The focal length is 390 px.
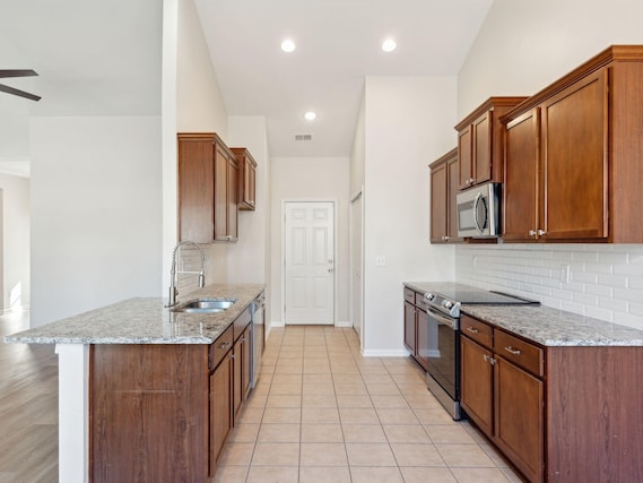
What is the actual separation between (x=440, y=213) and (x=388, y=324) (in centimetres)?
146

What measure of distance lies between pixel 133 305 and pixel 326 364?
2.35m

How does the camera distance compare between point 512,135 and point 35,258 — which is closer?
point 512,135

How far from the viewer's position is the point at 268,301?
621 cm

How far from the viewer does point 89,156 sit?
516cm

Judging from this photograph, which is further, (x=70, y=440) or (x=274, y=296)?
(x=274, y=296)

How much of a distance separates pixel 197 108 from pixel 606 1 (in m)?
3.31

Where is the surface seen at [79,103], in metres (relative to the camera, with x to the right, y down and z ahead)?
(-3.16, -1.80, 4.92)

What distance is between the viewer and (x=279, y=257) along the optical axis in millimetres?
6447

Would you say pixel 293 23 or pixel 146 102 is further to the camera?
pixel 146 102

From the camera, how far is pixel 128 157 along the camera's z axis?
5.20 m

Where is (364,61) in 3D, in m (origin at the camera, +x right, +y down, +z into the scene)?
(0.50, -2.10, 4.53)

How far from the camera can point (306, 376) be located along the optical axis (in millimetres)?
4005

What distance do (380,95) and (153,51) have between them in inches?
105

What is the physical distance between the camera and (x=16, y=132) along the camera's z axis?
5.45m

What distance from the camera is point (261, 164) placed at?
5549 mm

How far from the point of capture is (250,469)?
7.61 feet

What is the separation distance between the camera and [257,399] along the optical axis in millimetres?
3341

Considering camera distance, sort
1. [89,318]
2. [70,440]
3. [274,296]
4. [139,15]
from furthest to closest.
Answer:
[274,296] → [139,15] → [89,318] → [70,440]

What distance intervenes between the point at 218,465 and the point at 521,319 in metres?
2.04

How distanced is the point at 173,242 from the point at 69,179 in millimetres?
3085

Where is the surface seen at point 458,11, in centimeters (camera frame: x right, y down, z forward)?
(139, -234, 399)

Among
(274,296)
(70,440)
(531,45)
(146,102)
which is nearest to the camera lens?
(70,440)
